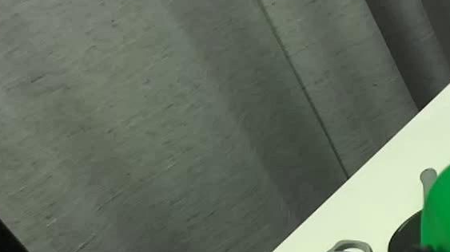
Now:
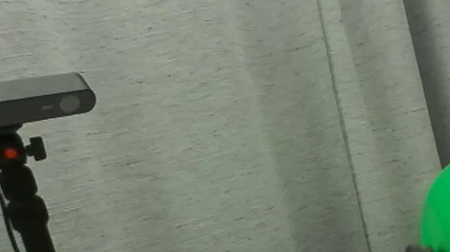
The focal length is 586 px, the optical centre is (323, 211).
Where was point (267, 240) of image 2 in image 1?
[204, 120]
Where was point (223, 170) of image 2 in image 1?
[135, 60]
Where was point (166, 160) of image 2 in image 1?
[71, 66]
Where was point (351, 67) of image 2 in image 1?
out of view
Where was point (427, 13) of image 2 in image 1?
out of view
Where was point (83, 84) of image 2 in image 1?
out of view
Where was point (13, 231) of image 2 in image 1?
out of view
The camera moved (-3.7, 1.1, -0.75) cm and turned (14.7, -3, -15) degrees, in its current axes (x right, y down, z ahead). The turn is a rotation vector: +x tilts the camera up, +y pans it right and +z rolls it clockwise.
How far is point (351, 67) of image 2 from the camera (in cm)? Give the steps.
In image 1: out of view, so can't triangulate
Estimated depth ≈ 111.2 cm
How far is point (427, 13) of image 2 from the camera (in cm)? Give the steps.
In image 1: out of view, so can't triangulate
Estimated depth ≈ 125.5 cm
